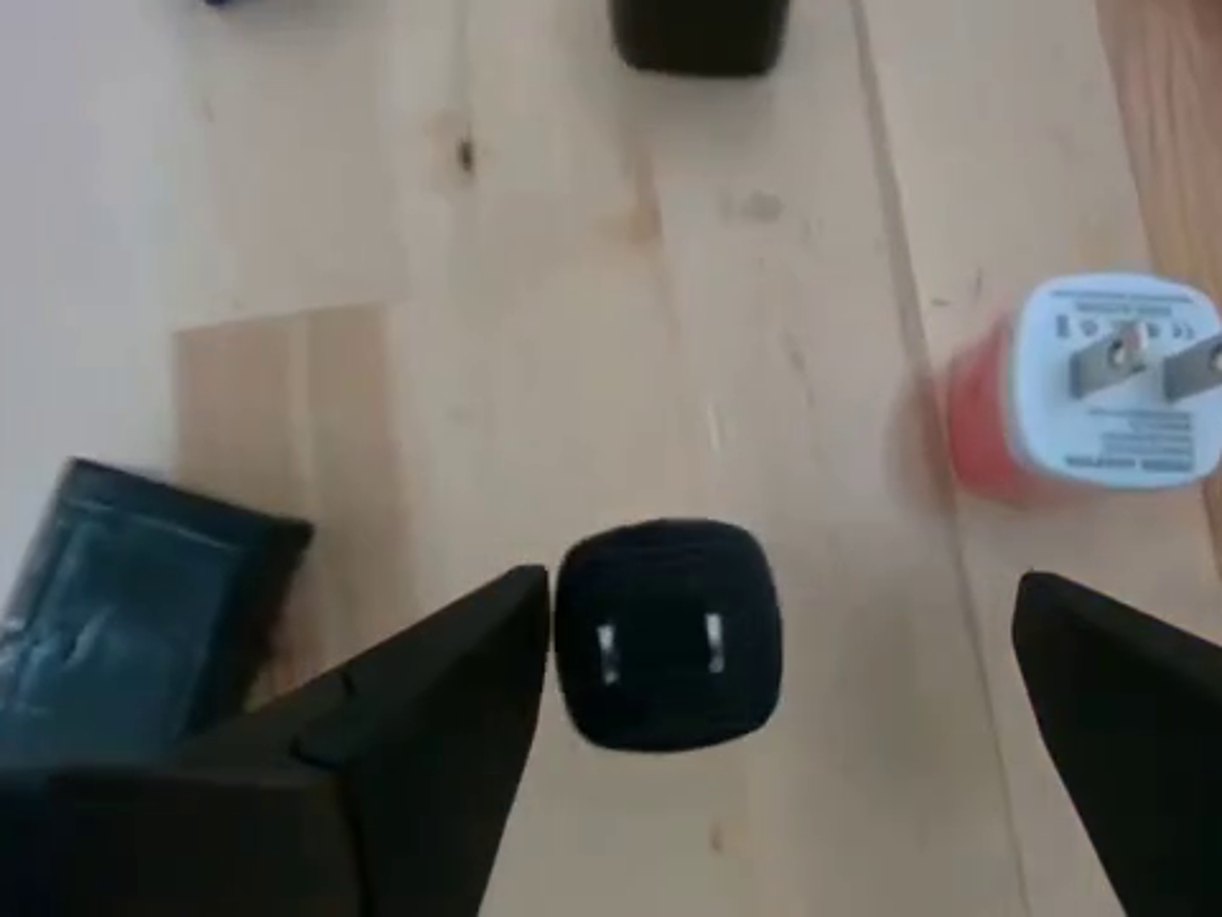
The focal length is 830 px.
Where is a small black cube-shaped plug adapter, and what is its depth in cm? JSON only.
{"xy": [668, 635], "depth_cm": 10.4}
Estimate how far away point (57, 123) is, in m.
0.151
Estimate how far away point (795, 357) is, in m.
0.147
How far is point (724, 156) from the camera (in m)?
0.151
